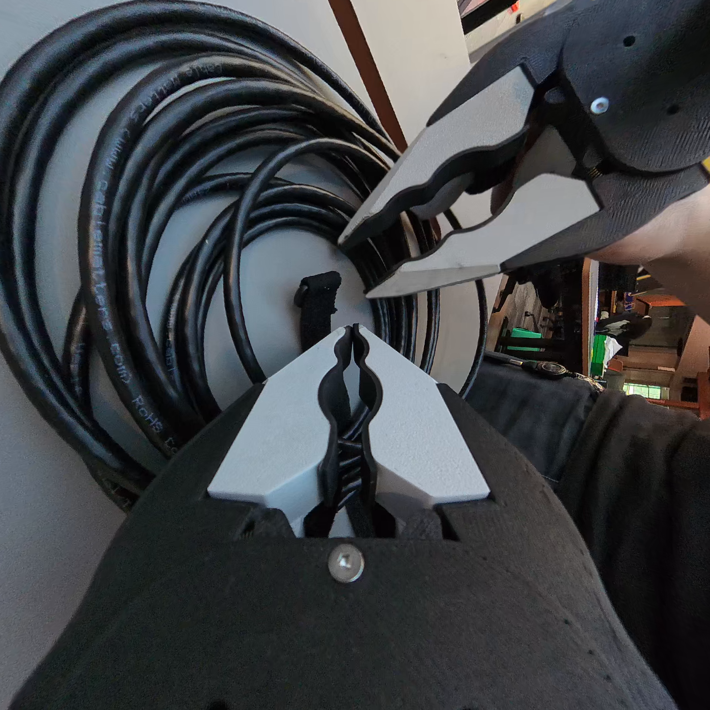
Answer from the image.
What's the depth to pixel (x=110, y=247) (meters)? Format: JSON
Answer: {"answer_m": 0.077}
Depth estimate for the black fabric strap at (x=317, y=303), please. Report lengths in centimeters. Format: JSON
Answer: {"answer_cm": 14.6}
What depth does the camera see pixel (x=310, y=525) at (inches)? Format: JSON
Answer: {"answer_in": 6.2}
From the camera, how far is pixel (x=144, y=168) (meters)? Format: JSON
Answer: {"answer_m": 0.082}
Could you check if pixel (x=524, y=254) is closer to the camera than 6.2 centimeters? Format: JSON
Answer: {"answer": false}
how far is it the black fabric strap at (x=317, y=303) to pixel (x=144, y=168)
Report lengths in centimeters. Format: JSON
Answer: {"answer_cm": 8.0}
